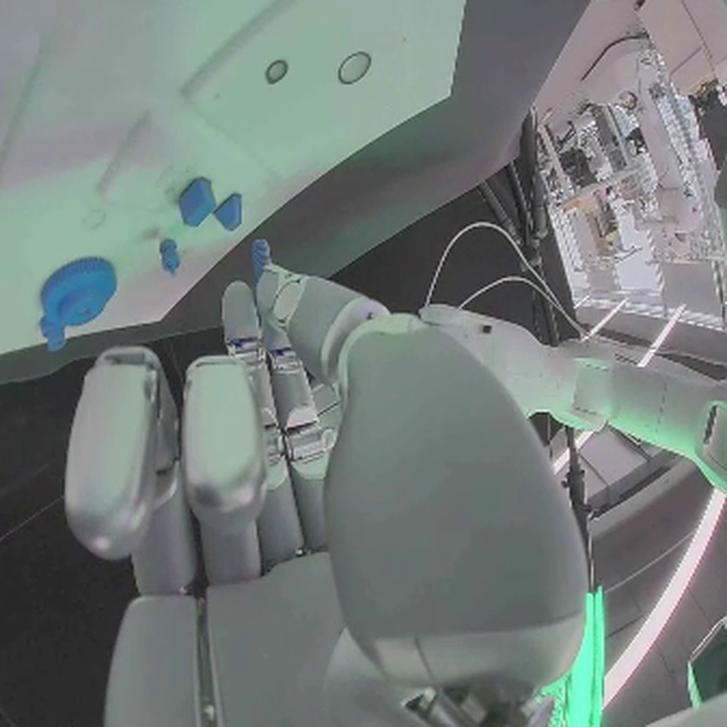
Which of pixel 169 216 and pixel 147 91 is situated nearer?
pixel 147 91

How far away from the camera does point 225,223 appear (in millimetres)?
194

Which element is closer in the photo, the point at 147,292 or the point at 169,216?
the point at 169,216

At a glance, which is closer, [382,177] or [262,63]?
[262,63]

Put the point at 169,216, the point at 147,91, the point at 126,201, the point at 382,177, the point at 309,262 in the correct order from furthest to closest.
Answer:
the point at 309,262
the point at 382,177
the point at 169,216
the point at 126,201
the point at 147,91

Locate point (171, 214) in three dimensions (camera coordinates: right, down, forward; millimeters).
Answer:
(-134, -85, 169)

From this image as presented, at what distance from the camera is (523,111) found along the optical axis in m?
0.30

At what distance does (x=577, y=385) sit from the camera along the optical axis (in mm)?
366

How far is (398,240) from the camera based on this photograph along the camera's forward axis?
66.0cm

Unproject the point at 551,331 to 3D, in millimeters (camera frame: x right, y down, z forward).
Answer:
(442, -64, 605)

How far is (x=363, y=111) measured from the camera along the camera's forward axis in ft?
0.61

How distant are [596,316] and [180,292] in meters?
4.53

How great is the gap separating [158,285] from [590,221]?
3.79m

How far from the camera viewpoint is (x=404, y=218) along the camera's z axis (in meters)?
0.56

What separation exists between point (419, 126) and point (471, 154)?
0.614 feet

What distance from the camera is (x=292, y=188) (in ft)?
0.80

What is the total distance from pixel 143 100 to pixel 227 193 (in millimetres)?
101

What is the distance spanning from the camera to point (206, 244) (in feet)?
0.78

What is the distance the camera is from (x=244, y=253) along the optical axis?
1.023ft

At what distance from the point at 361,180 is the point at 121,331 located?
1.023ft

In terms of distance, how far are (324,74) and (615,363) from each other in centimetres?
46.9

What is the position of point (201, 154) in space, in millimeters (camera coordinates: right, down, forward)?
(-94, -100, 140)

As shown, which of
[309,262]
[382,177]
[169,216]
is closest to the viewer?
[169,216]
